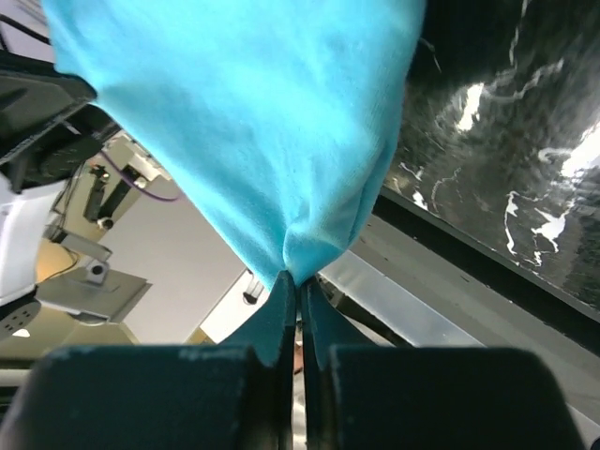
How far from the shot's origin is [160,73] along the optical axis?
187 millimetres

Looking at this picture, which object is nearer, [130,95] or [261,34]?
[261,34]

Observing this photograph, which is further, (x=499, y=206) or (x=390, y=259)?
(x=390, y=259)

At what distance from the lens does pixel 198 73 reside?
16.8cm

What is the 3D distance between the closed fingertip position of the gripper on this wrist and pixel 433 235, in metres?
0.086

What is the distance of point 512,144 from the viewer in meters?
0.098

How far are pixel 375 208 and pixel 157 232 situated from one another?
6.403 ft

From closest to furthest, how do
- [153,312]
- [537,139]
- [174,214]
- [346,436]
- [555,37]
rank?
1. [346,436]
2. [555,37]
3. [537,139]
4. [153,312]
5. [174,214]

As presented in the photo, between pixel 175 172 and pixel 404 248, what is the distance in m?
0.144

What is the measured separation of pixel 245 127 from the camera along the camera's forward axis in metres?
0.161

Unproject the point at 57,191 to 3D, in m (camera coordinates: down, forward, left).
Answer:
(-0.042, 0.412, 0.279)

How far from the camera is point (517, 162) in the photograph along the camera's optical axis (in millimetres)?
101

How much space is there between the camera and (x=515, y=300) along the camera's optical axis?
183 mm

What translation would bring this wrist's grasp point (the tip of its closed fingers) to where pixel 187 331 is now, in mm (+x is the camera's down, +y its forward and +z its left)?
(490, 1671, 579)

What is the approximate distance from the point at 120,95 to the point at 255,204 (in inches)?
4.81

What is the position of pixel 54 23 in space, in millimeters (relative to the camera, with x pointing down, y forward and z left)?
(-111, 196, 134)

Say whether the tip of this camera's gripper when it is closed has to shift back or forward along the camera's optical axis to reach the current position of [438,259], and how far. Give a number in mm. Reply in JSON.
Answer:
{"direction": "forward", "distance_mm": 58}

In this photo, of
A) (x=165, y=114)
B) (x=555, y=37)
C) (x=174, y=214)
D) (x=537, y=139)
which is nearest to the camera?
(x=555, y=37)

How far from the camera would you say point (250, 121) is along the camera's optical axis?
0.516ft

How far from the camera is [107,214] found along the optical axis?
1383 mm

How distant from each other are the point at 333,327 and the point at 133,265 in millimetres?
2039

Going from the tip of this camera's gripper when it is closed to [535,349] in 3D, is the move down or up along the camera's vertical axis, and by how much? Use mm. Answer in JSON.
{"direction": "down", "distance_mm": 51}

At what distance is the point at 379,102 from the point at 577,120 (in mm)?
46

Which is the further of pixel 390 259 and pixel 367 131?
pixel 390 259

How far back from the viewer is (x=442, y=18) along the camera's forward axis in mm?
80

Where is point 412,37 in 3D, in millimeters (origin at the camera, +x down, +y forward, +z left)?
(-46, 87, -26)

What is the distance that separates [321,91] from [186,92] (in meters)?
0.093
